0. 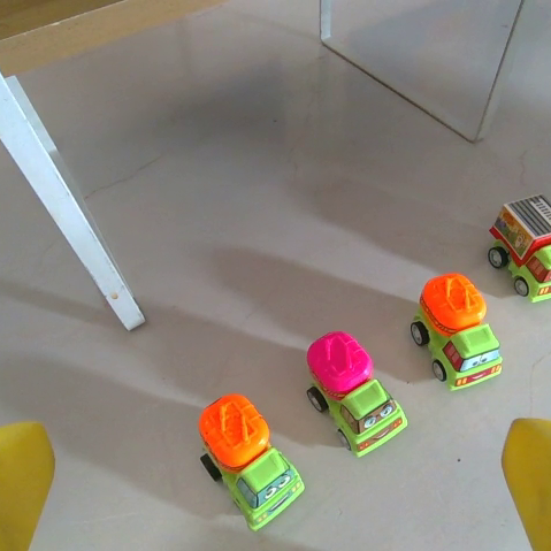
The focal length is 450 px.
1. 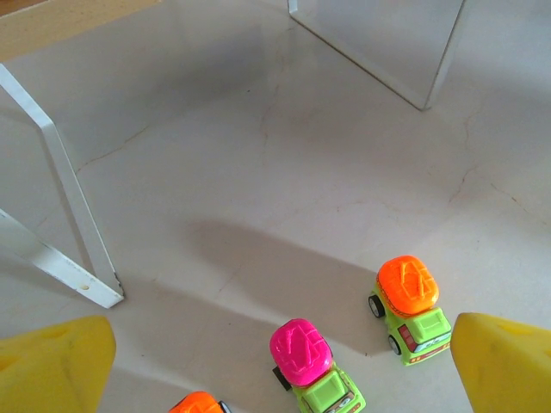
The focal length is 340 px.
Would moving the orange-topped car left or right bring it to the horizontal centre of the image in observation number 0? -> Left.
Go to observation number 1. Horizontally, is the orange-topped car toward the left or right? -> Right.
